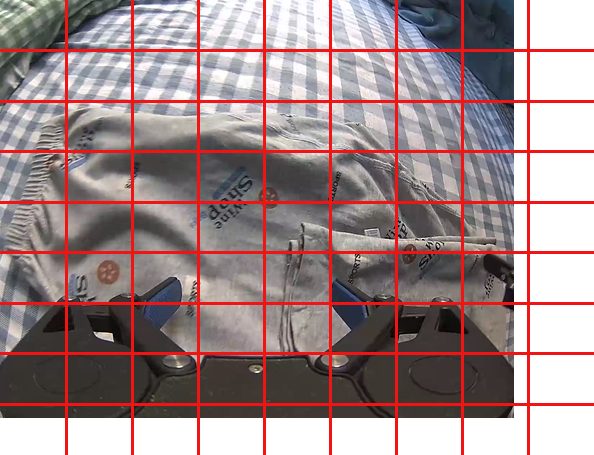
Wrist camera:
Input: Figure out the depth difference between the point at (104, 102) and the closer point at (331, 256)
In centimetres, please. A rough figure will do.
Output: 3
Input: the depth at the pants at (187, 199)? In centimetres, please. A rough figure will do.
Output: 19
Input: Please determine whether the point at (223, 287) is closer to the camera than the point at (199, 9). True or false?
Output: True
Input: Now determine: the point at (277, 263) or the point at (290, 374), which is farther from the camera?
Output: point at (277, 263)
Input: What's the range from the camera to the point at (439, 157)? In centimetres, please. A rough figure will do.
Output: 30
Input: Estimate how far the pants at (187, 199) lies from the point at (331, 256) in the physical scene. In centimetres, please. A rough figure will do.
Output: 11
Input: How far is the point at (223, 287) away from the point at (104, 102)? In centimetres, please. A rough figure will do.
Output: 22
